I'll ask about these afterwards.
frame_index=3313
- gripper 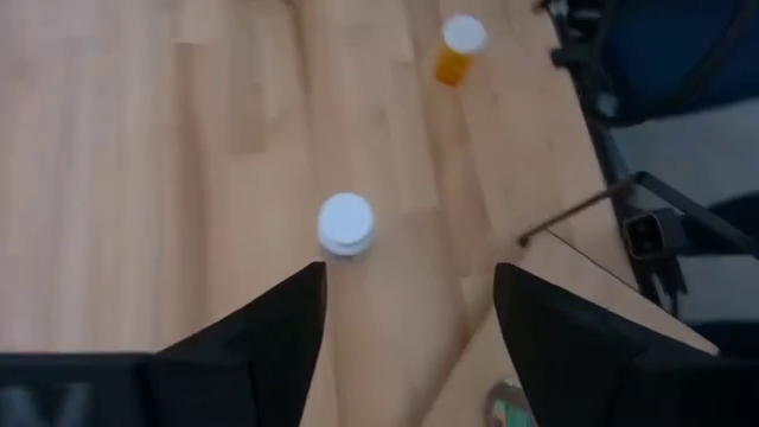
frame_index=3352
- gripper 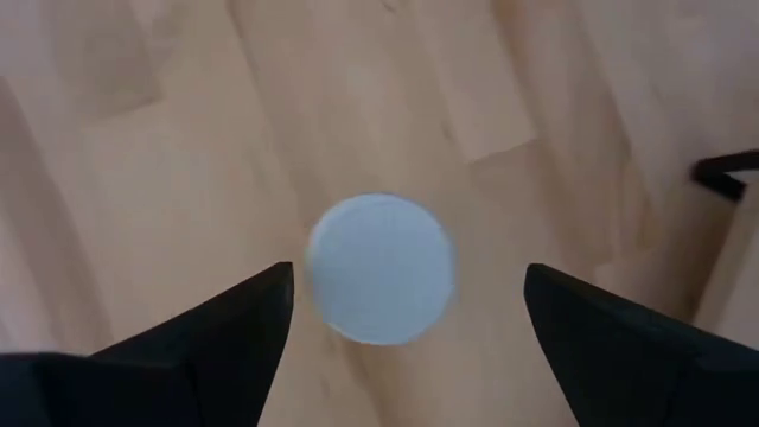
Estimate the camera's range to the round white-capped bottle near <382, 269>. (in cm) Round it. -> ~11 cm.
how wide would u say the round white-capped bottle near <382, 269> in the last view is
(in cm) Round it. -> ~4 cm.
